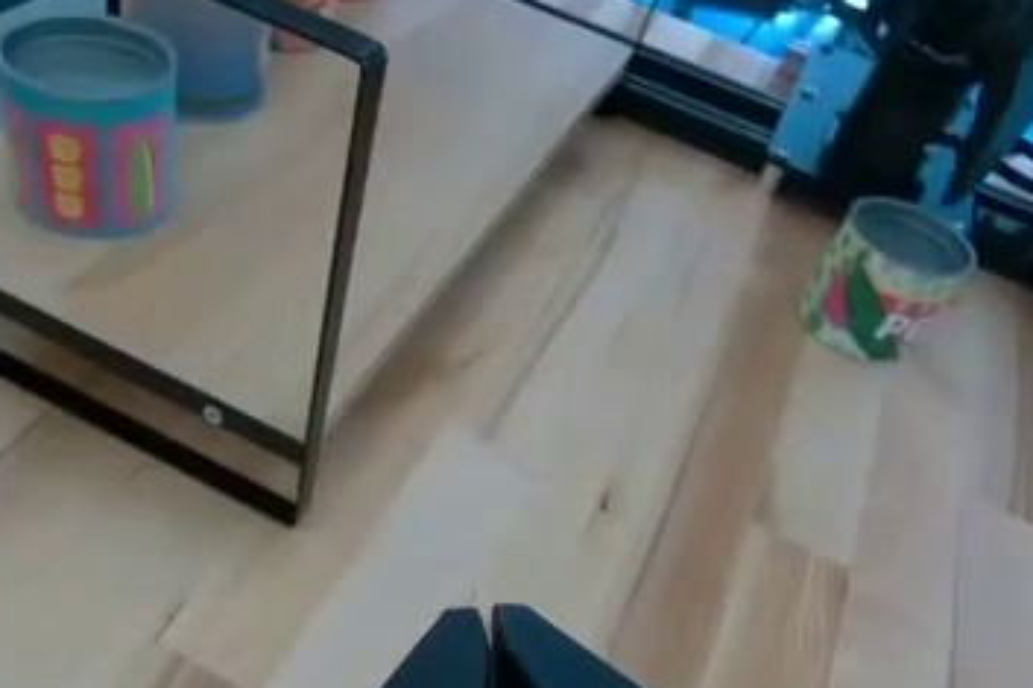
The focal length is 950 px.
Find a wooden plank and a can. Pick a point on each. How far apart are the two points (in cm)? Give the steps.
Wooden plank: at (197, 297), depth: about 35.5 cm
Can: at (893, 273), depth: about 45.6 cm
Offset in the image plane: about 31.7 cm
Depth offset = 45.6 - 35.5 = 10.1 cm
Distance = sqrt(offset in the image plane^2 + depth offset^2) = sqrt(31.7^2 + 10.1^2) = 33.3 cm
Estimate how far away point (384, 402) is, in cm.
40.4
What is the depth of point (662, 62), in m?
0.63
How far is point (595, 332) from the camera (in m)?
0.46
